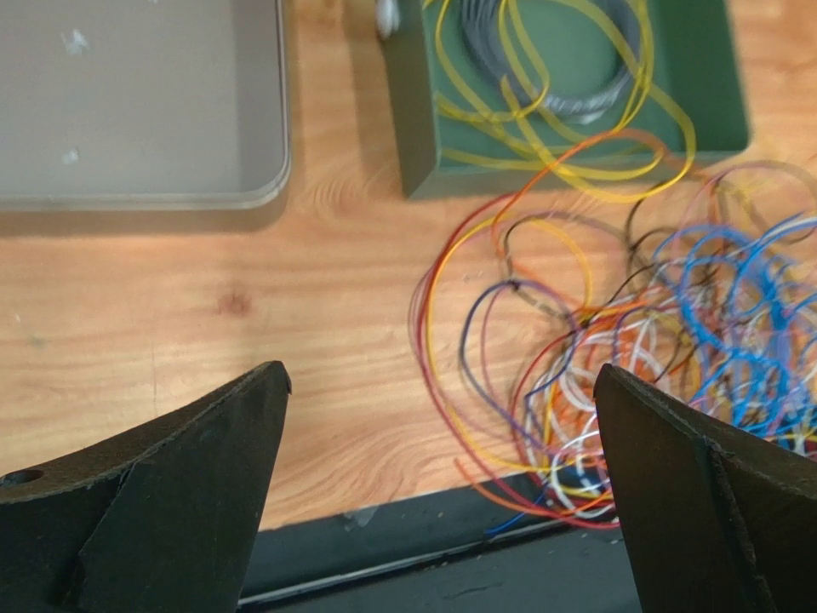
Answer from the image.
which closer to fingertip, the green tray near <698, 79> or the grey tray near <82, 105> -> The grey tray.
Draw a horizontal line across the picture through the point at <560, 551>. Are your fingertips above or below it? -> Above.
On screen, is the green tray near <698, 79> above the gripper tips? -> Yes.
